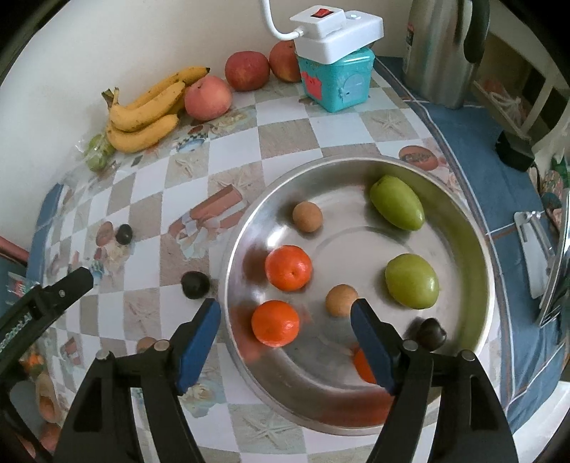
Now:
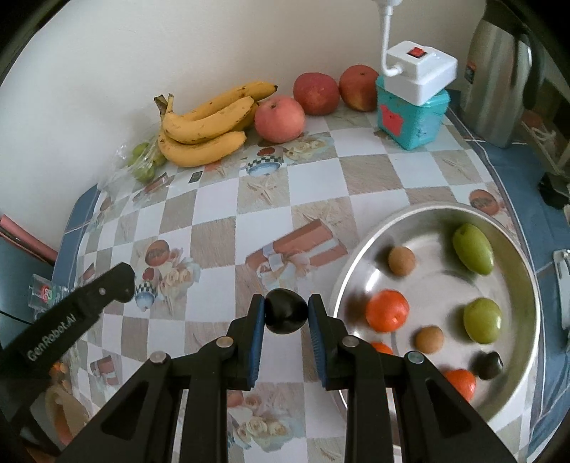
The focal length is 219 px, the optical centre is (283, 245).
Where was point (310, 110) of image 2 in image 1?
[239, 87]
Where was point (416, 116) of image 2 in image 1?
[331, 76]
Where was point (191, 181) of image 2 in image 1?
[133, 165]
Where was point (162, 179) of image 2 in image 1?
[112, 167]
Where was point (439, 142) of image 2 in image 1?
[370, 103]
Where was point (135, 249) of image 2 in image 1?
[88, 233]
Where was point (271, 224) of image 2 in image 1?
[190, 194]
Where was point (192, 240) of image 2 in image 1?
[130, 217]
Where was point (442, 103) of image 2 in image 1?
[363, 61]
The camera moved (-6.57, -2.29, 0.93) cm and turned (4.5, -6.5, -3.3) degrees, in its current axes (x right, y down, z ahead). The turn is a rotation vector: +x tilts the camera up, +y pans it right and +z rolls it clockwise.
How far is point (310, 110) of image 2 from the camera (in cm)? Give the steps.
In image 1: (239, 87)
Lens distortion: too large to triangulate
Depth by eye: about 29.2 cm
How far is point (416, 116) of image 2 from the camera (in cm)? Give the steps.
In image 1: (331, 76)
Lens distortion: too large to triangulate
Depth by eye: about 18.4 cm
